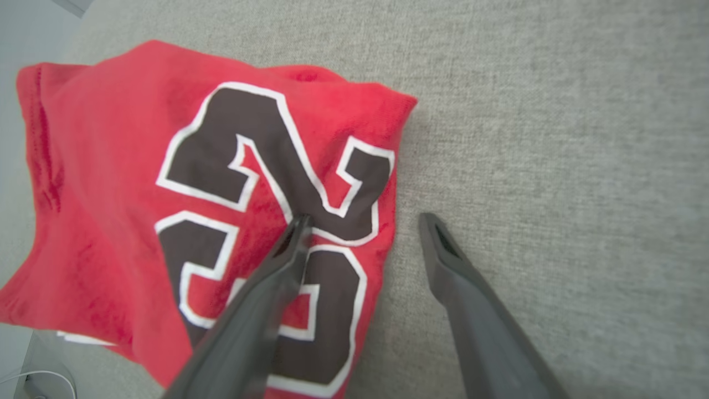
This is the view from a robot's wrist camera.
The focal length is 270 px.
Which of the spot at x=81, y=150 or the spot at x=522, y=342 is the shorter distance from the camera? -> Should be the spot at x=522, y=342.
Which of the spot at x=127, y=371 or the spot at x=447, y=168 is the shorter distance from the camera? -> Should be the spot at x=447, y=168.
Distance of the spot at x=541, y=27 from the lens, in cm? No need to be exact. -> About 9cm.
